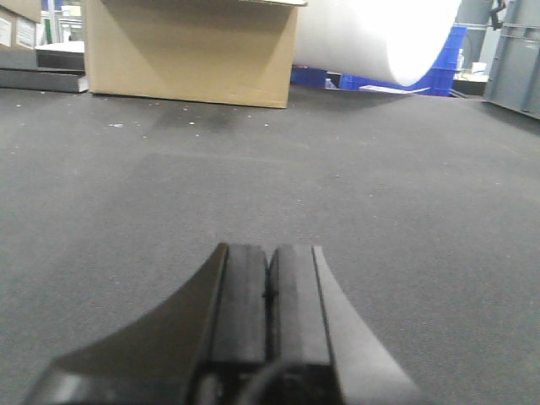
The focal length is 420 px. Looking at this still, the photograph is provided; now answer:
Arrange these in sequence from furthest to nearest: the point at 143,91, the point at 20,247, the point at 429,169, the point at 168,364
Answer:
the point at 143,91, the point at 429,169, the point at 20,247, the point at 168,364

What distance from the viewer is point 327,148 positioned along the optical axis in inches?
28.51

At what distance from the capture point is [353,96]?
1181 millimetres

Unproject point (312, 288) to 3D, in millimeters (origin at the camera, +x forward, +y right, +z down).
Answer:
(93, 12, 24)

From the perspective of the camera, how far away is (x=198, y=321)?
3.01 inches

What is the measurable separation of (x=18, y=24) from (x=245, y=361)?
115.2cm

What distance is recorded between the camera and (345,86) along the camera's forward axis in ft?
4.514

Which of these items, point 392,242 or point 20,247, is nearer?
point 20,247

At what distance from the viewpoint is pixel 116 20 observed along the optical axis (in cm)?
89.1

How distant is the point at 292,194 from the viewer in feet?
1.728

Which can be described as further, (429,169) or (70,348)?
(429,169)

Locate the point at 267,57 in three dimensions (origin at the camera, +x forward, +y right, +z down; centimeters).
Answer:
(94.1, 1.7, -28.4)

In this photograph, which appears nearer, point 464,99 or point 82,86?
point 82,86

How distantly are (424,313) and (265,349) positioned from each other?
0.961ft

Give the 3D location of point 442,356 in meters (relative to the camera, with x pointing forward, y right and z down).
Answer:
(0.290, 0.126, 0.119)

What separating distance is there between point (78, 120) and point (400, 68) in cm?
79.5

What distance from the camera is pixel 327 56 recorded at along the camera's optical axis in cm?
113.7

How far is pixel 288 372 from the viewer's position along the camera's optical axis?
0.071 m

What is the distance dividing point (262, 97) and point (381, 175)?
439mm

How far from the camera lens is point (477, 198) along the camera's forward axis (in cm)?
56.7

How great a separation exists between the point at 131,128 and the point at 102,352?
0.715 m

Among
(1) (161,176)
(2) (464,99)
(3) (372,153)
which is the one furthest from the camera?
(2) (464,99)
